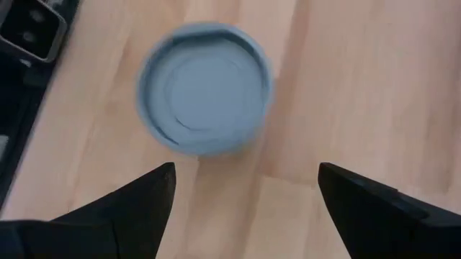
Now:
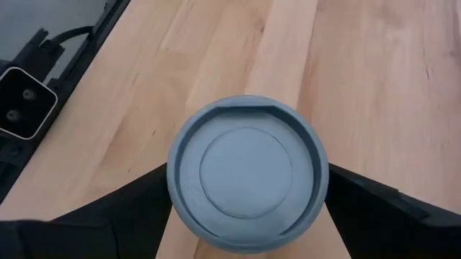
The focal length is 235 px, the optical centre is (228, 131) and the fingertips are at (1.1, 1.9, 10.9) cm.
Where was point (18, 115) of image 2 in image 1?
[32, 37]
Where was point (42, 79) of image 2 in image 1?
[45, 1]
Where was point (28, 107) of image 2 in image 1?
[38, 29]
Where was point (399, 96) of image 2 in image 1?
out of view
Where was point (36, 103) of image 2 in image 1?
[45, 26]
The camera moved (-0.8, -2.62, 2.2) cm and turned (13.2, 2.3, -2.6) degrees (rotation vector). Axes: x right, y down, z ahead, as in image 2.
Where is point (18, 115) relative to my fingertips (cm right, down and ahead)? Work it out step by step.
Same point in image 1: (32, 37)
Lens distortion: small
With the camera's turn undone = (32, 37) rotated by (-13.2, -2.3, 2.6) degrees = (33, 85)
Disparity in y = 85 − 115 = -30 px
Pixels from centre = 85 − 131 = -46 px
Depth = (focal length × move down − pixels from centre × move ahead) / disparity = (235 × (-2.62) − (-46) × 2.2) / (-30) = (-615.7 − (-101.2)) / (-30) = -514.5 / (-30) = 17.1 cm
Right of the camera ≈ -15.5 cm
Down from the camera ≈ -1.2 cm
From the fingertips = (right, down, depth) − fingertips = (-15.5, -1.2, 17.1) − (1.1, 1.9, 10.9) = (-16.6, -3.1, 6.2) cm
Between the fingers? no
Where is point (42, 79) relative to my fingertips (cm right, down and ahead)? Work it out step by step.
Same point in image 1: (45, 1)
Lens distortion: small
With the camera's turn undone = (45, 1) rotated by (-13.2, -2.3, 2.6) degrees = (53, 54)
Disparity in y = 54 − 79 = -25 px
Pixels from centre = 54 − 131 = -77 px
Depth = (focal length × move down − pixels from centre × move ahead) / disparity = (235 × (-2.62) − (-77) × 2.2) / (-25) = (-615.7 − (-169.4)) / (-25) = -446.3 / (-25) = 17.9 cm
Right of the camera ≈ -14.4 cm
Down from the camera ≈ -4.0 cm
From the fingertips = (right, down, depth) − fingertips = (-14.4, -4.0, 17.9) − (1.1, 1.9, 10.9) = (-15.5, -5.9, 7.0) cm
Between the fingers? no
